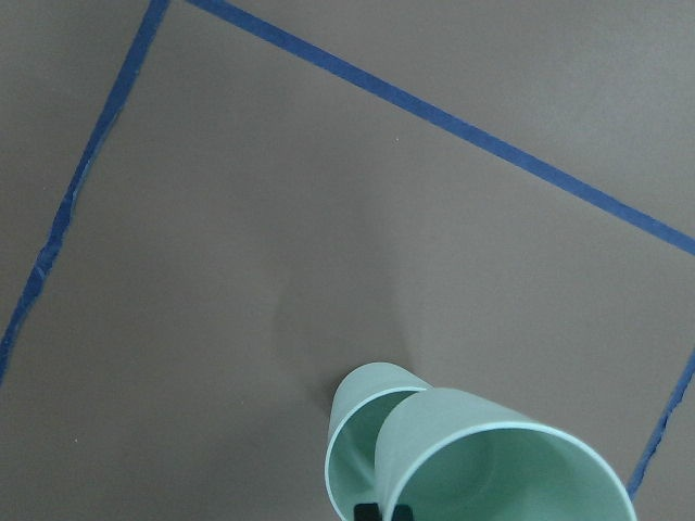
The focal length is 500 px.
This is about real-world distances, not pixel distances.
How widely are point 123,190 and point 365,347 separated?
16.9 cm

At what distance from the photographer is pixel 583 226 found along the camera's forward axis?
0.316m

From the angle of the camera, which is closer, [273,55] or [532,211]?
[273,55]

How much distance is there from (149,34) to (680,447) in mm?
422

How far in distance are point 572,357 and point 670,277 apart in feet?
0.270

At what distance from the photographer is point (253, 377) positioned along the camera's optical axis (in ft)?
0.997

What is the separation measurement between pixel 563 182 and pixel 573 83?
2.40 inches

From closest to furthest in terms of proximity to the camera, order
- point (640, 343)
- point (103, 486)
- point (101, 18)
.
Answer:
point (101, 18) → point (103, 486) → point (640, 343)

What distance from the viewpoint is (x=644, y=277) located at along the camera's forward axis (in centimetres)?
32.3

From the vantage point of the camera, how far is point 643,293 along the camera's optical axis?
32.4 centimetres

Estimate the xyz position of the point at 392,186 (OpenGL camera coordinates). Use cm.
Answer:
(2.7, 4.6, -30.3)

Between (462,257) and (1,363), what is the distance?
0.906 feet

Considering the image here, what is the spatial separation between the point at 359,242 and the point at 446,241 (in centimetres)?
5.4

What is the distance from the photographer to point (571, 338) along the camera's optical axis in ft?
1.056

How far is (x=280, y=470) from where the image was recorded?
310mm

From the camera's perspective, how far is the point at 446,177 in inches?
12.02

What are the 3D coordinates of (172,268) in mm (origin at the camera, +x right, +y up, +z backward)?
(-102, -3, -294)

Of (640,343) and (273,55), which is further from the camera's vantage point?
(640,343)

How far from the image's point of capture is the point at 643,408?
0.331 m

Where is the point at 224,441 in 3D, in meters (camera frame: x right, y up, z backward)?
(-0.075, -0.108, -0.305)

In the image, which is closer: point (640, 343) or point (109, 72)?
point (109, 72)

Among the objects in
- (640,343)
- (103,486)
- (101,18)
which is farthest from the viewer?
(640,343)

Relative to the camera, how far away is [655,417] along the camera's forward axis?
33.2 centimetres
